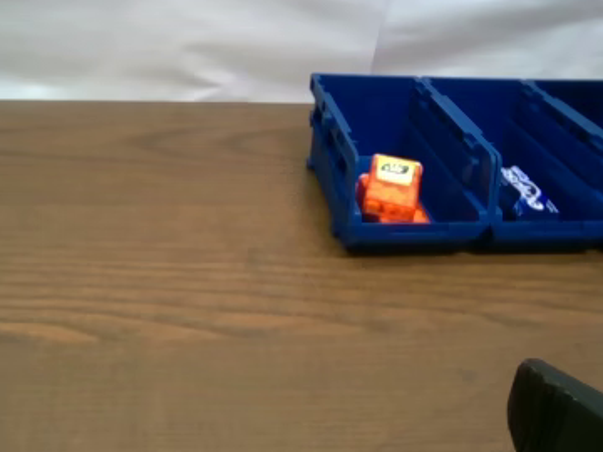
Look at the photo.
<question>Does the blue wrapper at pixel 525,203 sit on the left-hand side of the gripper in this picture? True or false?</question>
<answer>false</answer>
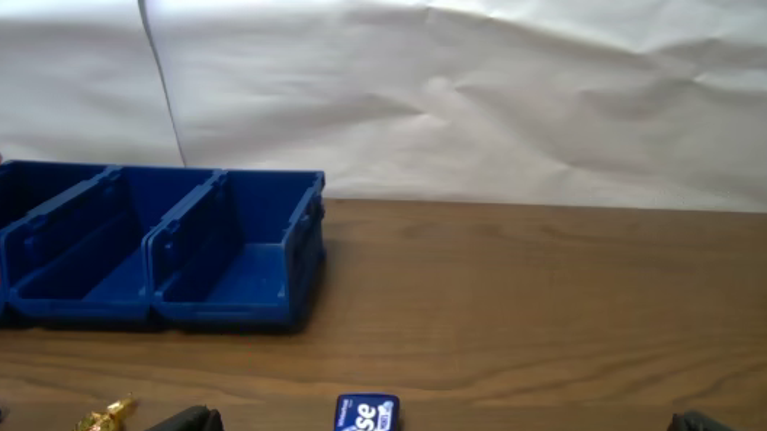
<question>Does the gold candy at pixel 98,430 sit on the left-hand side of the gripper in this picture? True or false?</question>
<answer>true</answer>
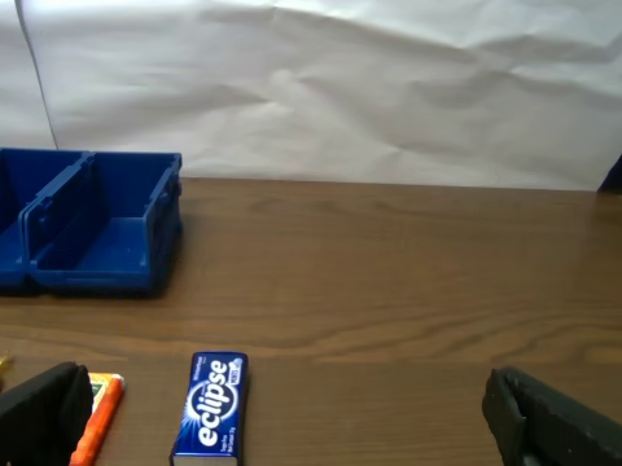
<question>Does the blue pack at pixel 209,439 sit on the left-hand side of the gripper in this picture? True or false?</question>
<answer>true</answer>
